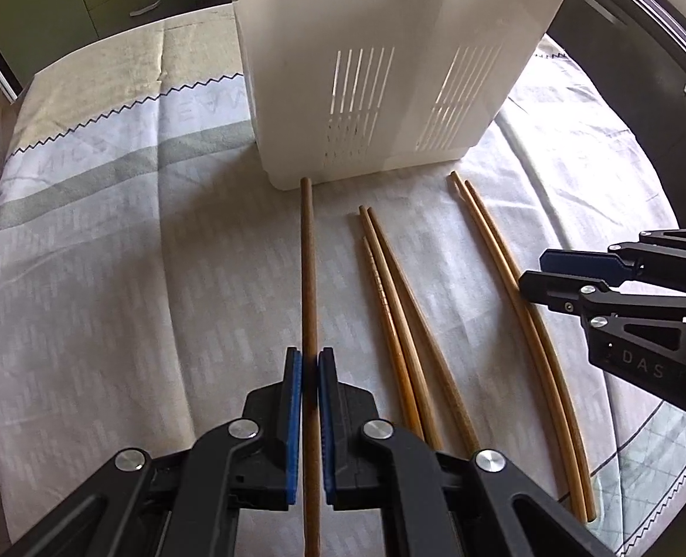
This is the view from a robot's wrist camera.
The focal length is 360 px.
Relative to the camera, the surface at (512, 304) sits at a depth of 19.4 cm.
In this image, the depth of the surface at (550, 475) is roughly 16.2 cm.
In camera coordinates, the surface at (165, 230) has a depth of 18.4 cm.
